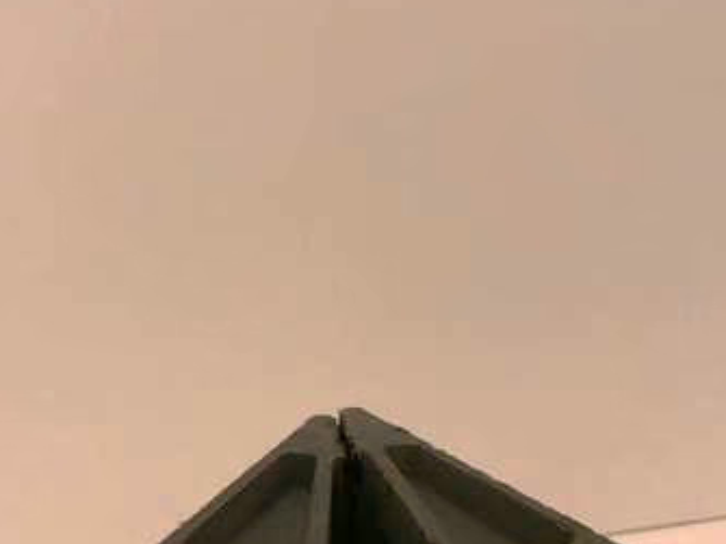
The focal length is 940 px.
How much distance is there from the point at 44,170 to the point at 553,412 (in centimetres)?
37.3

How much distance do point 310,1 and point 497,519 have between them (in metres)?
0.48

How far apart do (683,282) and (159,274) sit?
13.49 inches

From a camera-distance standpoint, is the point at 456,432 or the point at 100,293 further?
the point at 456,432

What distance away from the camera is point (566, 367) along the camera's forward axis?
0.65 meters

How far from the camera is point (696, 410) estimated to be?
67.6 cm

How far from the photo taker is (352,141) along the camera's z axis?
0.57 meters

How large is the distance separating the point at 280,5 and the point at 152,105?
93 mm

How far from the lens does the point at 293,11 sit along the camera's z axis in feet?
1.77

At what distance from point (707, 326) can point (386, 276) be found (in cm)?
22.5

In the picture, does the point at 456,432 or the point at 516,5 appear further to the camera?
the point at 456,432

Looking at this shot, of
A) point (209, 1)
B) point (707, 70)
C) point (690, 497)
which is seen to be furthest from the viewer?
point (690, 497)

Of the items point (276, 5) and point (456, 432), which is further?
point (456, 432)

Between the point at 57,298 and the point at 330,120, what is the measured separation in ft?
0.66

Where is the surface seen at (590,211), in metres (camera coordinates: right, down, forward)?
(0.142, -0.038, 0.612)

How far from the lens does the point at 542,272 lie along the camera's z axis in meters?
0.62

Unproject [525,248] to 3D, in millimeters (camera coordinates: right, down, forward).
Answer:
(102, -15, 612)

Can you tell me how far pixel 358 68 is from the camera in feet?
1.82

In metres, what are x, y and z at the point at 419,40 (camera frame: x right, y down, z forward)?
(0.032, -0.135, 0.557)

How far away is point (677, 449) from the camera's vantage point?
0.68 meters

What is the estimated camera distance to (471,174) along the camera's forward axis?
1.935ft

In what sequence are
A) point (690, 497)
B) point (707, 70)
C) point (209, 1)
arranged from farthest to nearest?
point (690, 497), point (707, 70), point (209, 1)

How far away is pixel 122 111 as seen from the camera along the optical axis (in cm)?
54.1
